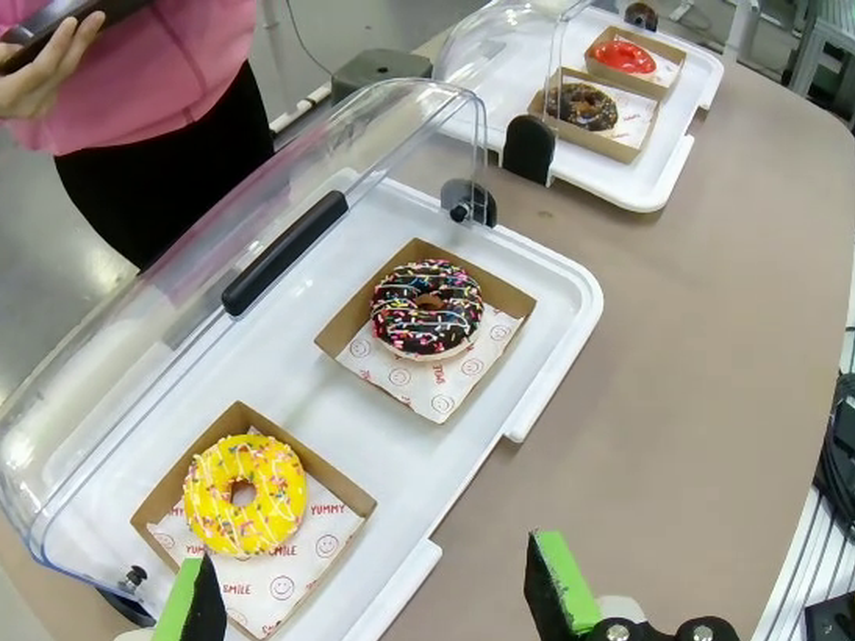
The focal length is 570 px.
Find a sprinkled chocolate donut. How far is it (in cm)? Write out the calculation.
Position in the image: (427, 308)
Endpoints: (371, 309), (482, 309)
Size in pixels = 482 - 371 = 111 px
True size ~ 9.1 cm
Depth = focal length * true size / size in pixels = 570 * 9.1 / 111 = 46.7 cm
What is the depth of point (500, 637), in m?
0.365
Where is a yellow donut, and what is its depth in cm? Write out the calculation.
Position in the image: (260, 461)
Endpoints: (245, 435), (245, 555)
Size in pixels = 555 - 435 = 120 px
True size ~ 9.0 cm
Depth = focal length * true size / size in pixels = 570 * 9.0 / 120 = 42.8 cm
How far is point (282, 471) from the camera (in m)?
0.404
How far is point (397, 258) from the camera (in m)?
0.491
